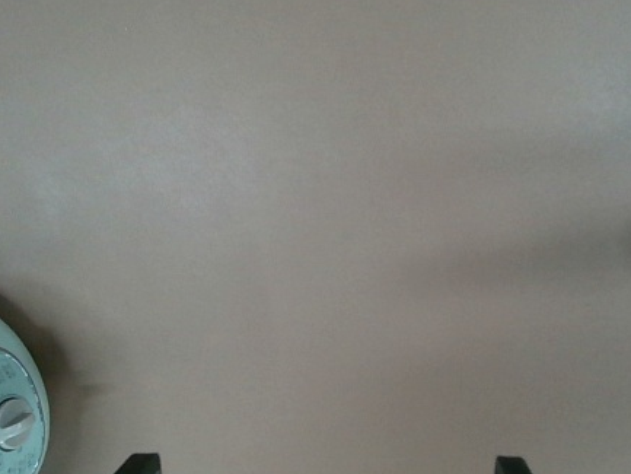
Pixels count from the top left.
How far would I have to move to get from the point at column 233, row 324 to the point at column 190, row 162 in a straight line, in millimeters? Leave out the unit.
148

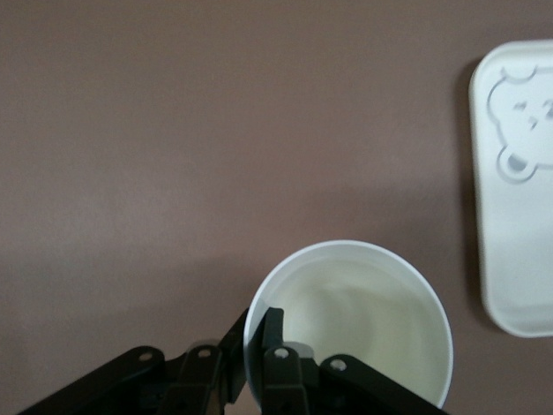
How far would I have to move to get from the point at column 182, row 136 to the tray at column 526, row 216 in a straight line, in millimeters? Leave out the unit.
276

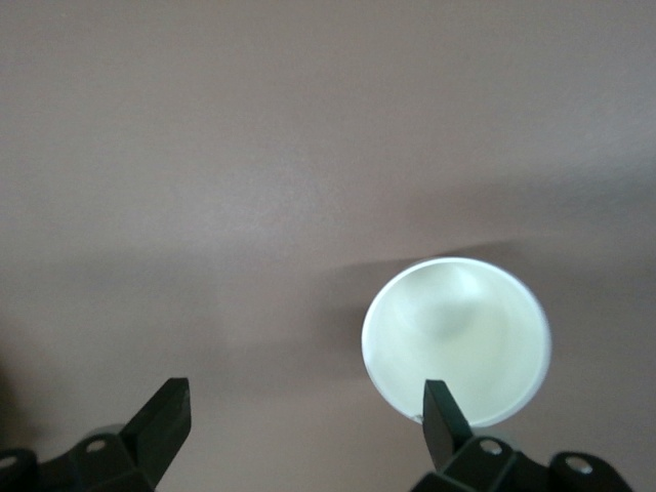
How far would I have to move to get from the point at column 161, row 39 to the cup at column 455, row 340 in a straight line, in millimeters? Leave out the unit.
277

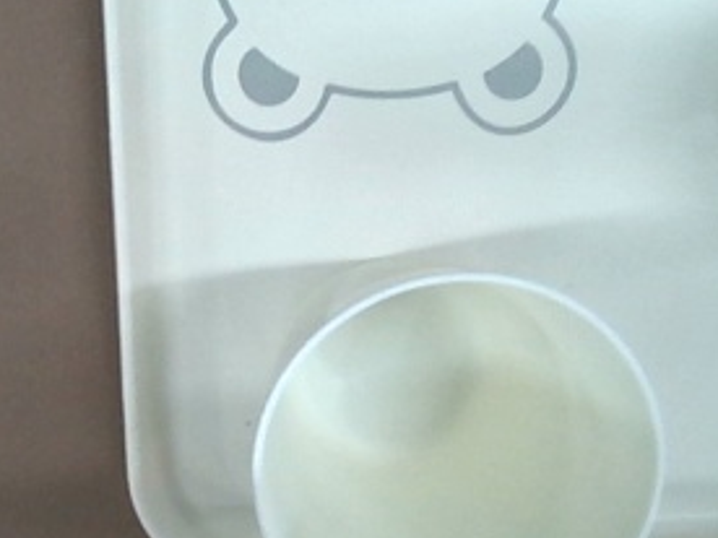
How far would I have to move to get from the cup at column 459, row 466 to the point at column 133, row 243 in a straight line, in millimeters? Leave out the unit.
102

